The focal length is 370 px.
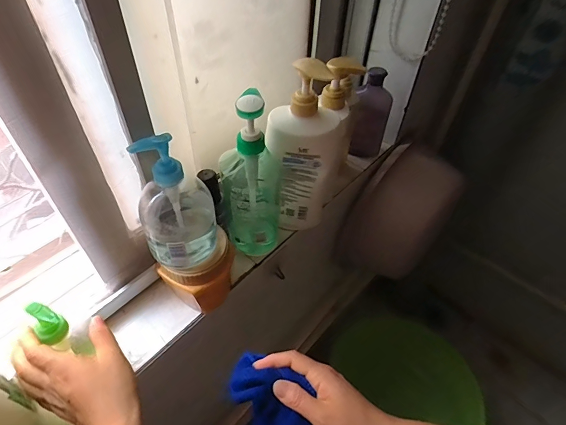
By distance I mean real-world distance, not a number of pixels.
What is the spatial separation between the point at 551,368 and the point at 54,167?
171.0 cm

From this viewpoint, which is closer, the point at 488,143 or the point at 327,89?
the point at 327,89

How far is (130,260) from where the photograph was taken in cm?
47.5

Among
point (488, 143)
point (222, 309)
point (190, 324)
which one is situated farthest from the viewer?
point (488, 143)

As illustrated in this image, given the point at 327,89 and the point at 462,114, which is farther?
the point at 462,114

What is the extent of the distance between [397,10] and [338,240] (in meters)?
0.475

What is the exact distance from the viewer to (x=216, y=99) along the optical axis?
0.472m

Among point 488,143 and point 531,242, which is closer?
point 488,143

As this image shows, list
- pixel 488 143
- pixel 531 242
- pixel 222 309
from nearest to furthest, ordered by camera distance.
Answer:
pixel 222 309, pixel 488 143, pixel 531 242

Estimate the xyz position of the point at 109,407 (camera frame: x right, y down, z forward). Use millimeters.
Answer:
(-153, 171, 315)

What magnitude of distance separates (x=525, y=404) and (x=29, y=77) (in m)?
1.656

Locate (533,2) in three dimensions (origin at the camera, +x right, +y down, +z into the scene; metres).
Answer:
(0.431, -0.366, 0.662)

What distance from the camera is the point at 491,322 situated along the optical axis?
1455 mm

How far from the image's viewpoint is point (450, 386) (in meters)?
1.104

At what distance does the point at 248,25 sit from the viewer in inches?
17.73

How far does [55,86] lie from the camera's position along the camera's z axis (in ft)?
0.977

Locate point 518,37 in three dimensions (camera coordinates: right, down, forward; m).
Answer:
(0.446, -0.336, 0.731)

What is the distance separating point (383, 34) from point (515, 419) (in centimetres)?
136.7

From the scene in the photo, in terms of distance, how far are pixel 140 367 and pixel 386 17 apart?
65.8cm

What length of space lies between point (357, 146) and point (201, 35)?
40.0 centimetres

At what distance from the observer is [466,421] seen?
3.526 ft

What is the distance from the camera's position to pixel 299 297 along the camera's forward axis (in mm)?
862

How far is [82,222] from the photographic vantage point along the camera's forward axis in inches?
14.98
